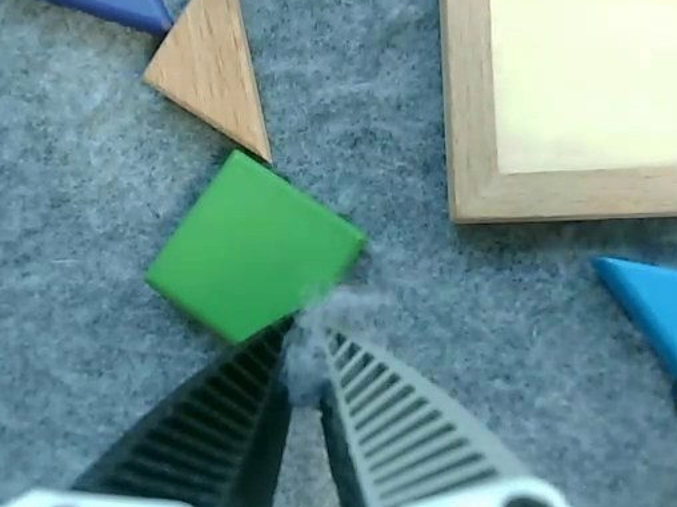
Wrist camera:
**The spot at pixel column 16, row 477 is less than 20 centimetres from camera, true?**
yes

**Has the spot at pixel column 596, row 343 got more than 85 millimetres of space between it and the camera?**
yes

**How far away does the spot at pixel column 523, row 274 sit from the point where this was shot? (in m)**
0.135

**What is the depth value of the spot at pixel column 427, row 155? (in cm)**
13.8

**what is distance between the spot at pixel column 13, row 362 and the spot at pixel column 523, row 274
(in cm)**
11.8

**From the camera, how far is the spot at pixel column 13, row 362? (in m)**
0.140

